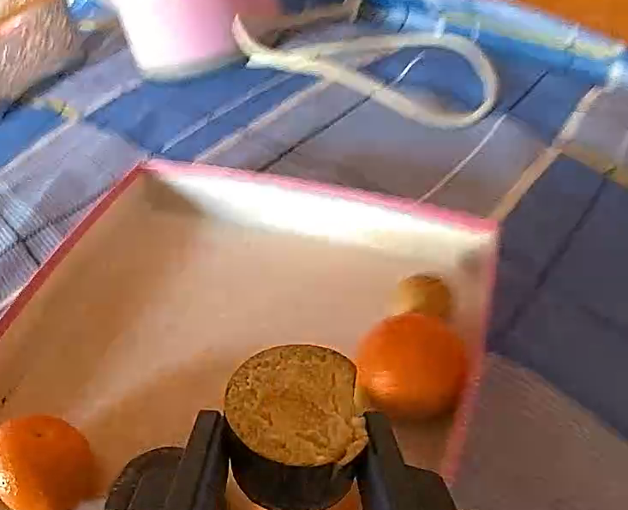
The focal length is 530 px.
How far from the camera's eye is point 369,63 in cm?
39.6

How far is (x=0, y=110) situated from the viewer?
18.11 inches

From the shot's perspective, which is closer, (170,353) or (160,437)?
(160,437)

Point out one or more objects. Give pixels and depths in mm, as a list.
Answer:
- pink-rimmed tray (302,193): 242 mm

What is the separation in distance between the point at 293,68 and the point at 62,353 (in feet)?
0.937

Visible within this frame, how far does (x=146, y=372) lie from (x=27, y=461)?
2.74 inches

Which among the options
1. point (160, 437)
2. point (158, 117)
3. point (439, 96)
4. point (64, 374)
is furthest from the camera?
point (158, 117)

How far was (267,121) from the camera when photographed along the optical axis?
0.350 metres

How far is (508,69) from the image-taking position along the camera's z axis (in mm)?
362

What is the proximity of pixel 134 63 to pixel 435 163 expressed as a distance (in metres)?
0.339

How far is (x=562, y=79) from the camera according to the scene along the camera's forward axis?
34.8 cm

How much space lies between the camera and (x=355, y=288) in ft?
0.753

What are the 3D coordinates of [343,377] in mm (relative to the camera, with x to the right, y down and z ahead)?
(7, 27, 115)

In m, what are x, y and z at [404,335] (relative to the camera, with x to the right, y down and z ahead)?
(0.031, 0.027, 0.175)

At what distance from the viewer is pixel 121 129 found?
14.88 inches

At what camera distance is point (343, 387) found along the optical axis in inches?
4.45

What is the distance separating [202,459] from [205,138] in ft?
0.919

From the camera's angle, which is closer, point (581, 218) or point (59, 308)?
point (59, 308)
